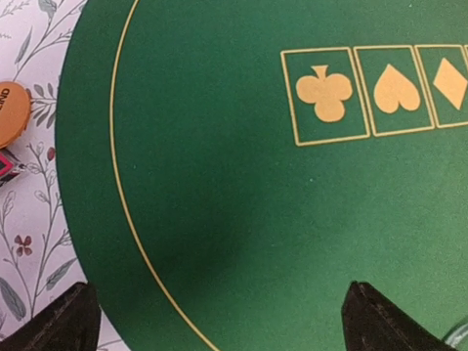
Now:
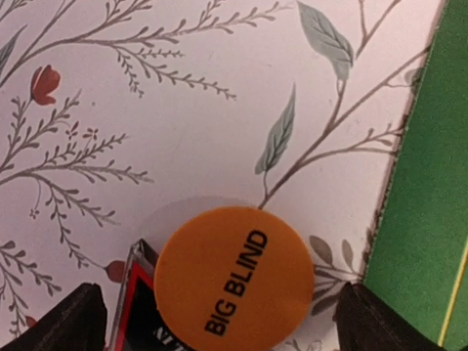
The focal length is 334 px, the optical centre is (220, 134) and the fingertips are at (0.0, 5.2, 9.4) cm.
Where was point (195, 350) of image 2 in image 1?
out of view
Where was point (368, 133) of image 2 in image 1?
[59, 35]
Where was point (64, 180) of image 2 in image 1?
out of view
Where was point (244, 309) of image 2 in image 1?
out of view
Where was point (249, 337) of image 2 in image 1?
out of view
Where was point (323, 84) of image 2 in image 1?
[43, 22]
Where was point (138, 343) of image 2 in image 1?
out of view
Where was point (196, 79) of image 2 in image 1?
out of view
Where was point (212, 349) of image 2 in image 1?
out of view
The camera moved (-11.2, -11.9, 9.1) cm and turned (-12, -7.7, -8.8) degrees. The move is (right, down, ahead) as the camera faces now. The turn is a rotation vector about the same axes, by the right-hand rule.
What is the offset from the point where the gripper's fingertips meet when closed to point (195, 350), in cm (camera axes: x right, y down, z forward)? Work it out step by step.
Match in image 1: out of view, so can't triangulate
Depth ≈ 9.3 cm
Right of the camera ≈ -0.8 cm
Down from the camera ≈ 7.0 cm
From the fingertips = (right, down, depth) - fingertips = (-0.8, 7.0, 9.3) - (0.0, 5.2, 9.4) = (-0.8, 1.8, -0.1) cm
Would the fingertips close on that exact spot? maybe
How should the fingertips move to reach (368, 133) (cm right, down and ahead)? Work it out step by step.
Match in image 1: (59, 35)
Lens distortion: too large to triangulate
Depth ≈ 9.7 cm
Right of the camera ≈ 4.6 cm
Down from the camera ≈ 0.0 cm
From the fingertips = (right, down, depth) - fingertips = (4.6, 0.0, 9.7) - (0.0, 5.2, 9.4) = (4.6, -5.2, 0.3) cm
Would the fingertips close on that exact spot? no
